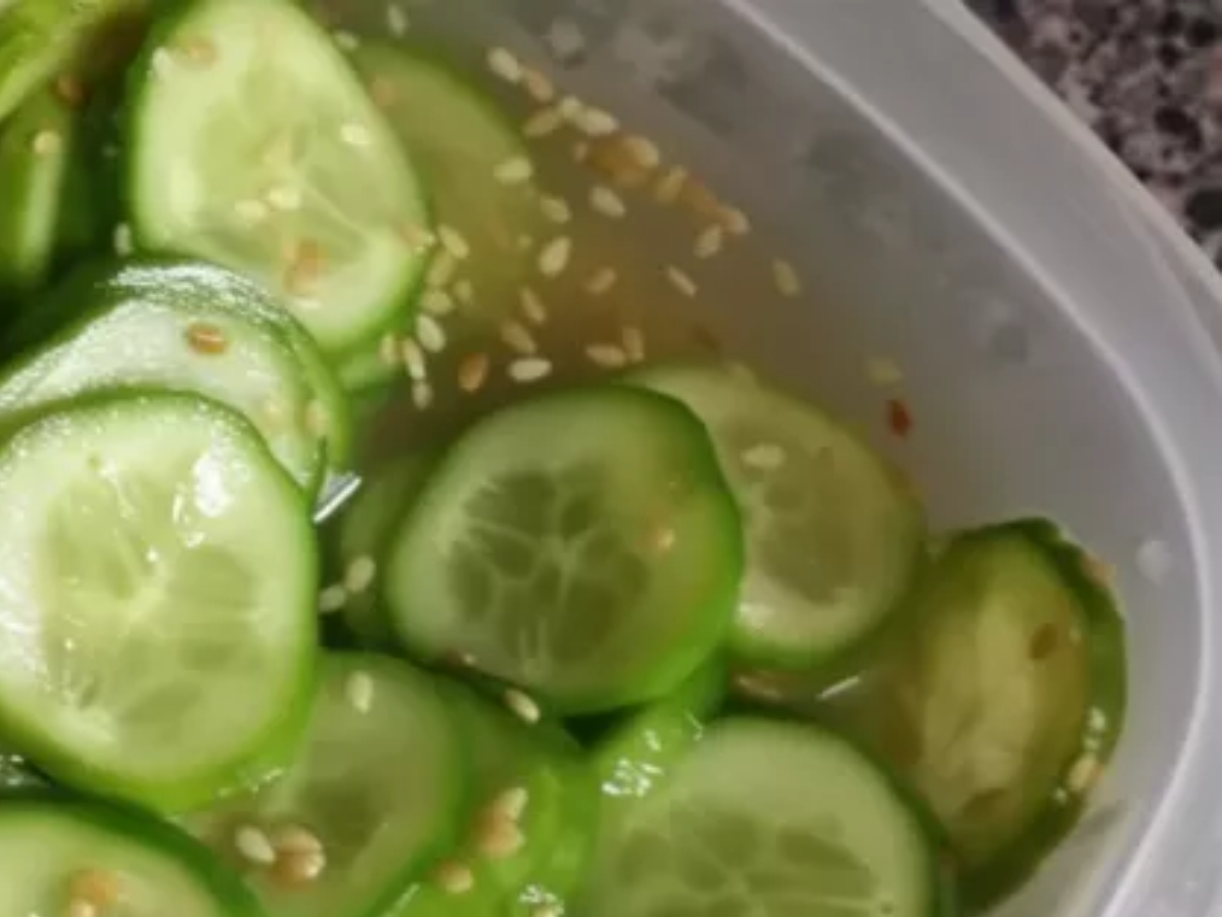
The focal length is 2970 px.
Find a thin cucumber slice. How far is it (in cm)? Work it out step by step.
Pixel: (133, 598)
Edge pixels: (54, 412), (218, 792)
Apparent size = √((218 − 54)² + (792 − 412)²) = 414 px
Actual size ≈ 3.6 cm
Depth = focal length × actual size / apparent size = 2970 × 3.6 / 414 = 25.8 cm
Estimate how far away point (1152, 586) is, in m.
0.279
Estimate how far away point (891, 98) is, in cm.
28.1
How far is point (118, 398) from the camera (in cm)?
25.5
